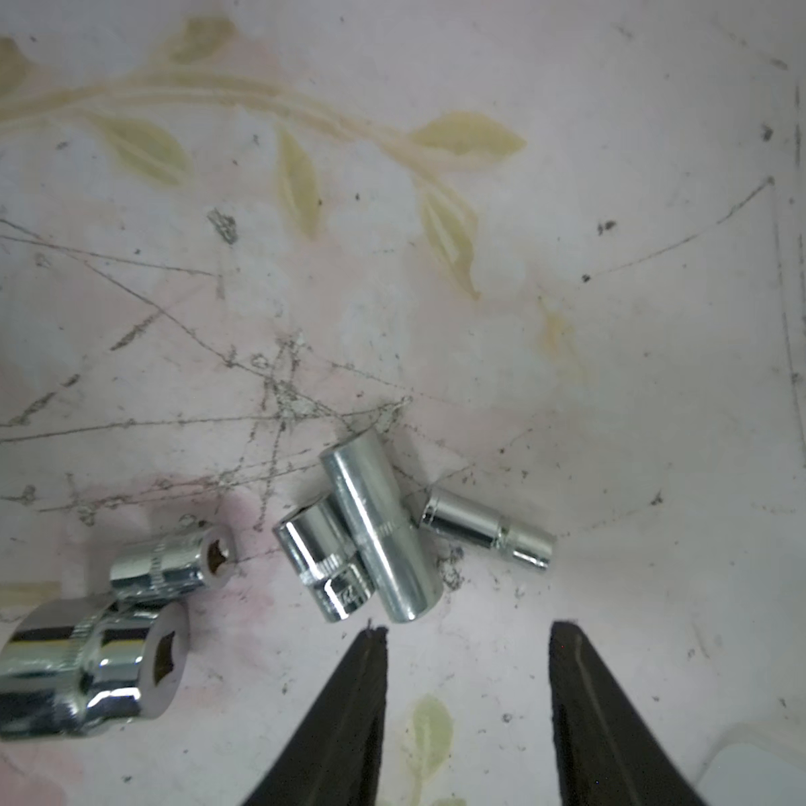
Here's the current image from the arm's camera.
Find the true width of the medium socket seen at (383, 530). 0.016 meters
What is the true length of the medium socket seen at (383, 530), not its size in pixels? 0.047 meters
